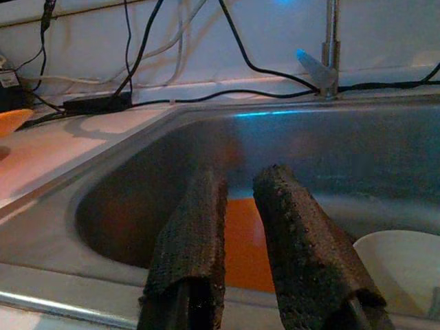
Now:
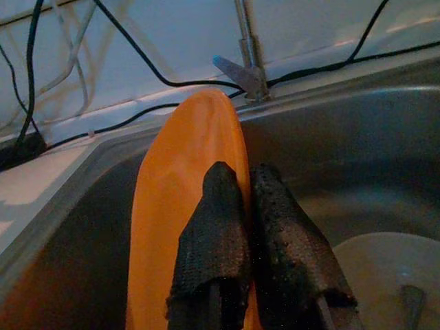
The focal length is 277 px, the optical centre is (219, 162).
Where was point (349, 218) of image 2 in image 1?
[392, 227]
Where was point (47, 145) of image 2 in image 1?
[134, 103]
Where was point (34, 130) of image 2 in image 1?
[128, 89]
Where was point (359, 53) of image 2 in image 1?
[435, 76]
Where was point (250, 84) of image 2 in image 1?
[324, 80]
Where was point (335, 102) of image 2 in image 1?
[402, 110]
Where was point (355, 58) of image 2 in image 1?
[430, 79]
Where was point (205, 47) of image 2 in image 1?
[289, 46]
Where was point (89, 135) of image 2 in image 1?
[170, 102]
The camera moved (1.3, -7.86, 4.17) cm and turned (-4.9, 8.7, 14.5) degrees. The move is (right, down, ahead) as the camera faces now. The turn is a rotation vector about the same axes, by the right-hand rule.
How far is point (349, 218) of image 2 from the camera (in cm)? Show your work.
Match in image 1: (392, 227)
Lens distortion: small
Corrected for the turn = (392, 227) rotated by (4.9, -8.7, -14.5) degrees = (344, 162)
Disparity in y = 162 − 218 = -56 px
Pixels from centre = 162 − 162 = 0 px
Depth = (focal length × move down − pixels from centre × move ahead) / disparity = (277 × (-7.86) − 0 × 4.17) / (-56) = (-2177.22 − 0) / (-56) = -2177.22 / (-56) = 38.9 cm
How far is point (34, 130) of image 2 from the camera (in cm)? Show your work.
Match in image 1: (128, 89)
Lens distortion: small
Corrected for the turn = (128, 89) rotated by (4.9, -8.7, -14.5) degrees = (55, 91)
Disparity in y = 91 − 130 = -39 px
Pixels from centre = 91 − 162 = -71 px
Depth = (focal length × move down − pixels from centre × move ahead) / disparity = (277 × (-7.86) − (-71) × 4.17) / (-39) = (-2177.22 − (-296.07)) / (-39) = -1881.15 / (-39) = 48.2 cm
